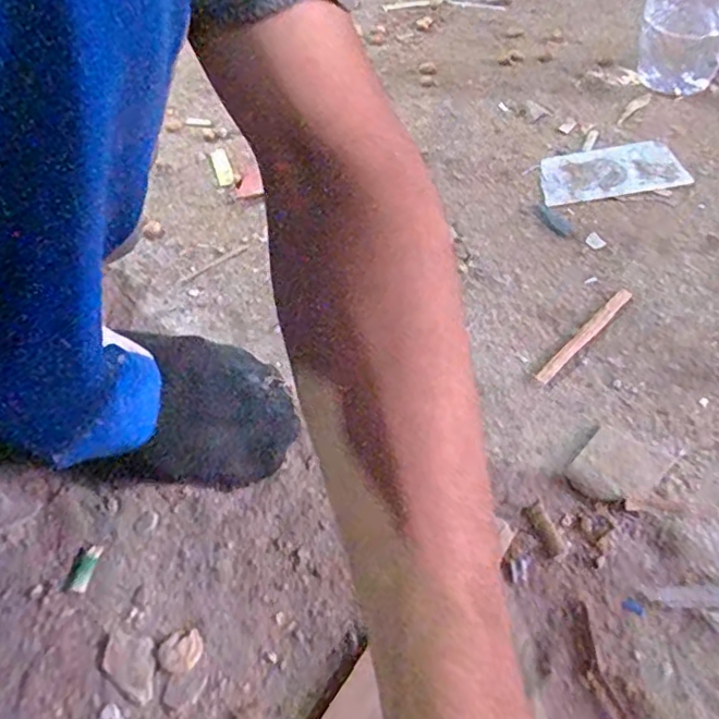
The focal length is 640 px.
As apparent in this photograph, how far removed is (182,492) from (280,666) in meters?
0.12

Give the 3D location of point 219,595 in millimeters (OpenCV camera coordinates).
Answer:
(-78, 131, 387)

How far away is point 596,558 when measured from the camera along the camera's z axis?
0.37 meters

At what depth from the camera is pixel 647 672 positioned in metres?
0.34

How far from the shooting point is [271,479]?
1.397 ft

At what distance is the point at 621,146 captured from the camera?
608 mm

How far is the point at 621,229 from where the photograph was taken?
0.54 metres

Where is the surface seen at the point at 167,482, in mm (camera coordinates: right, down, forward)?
(-122, 76, 435)

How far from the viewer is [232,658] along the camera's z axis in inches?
14.49

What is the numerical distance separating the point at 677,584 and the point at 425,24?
76.7cm

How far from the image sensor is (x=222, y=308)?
0.52m

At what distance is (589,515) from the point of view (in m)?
0.39

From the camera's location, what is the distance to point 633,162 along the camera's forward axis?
1.931 ft

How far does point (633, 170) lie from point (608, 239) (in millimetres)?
107

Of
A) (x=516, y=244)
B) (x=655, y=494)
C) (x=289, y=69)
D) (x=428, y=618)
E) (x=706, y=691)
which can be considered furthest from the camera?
(x=516, y=244)

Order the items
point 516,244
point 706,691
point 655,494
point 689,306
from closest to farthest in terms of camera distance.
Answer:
point 706,691
point 655,494
point 689,306
point 516,244

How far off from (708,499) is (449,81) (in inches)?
21.90

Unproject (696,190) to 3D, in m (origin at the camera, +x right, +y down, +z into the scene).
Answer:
(0.313, -0.157, 0.556)

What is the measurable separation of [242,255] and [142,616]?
0.954 feet

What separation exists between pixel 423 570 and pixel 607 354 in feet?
1.03

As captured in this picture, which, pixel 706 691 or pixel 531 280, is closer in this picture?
pixel 706 691

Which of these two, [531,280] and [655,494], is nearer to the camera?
[655,494]

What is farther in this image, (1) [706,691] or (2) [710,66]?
(2) [710,66]
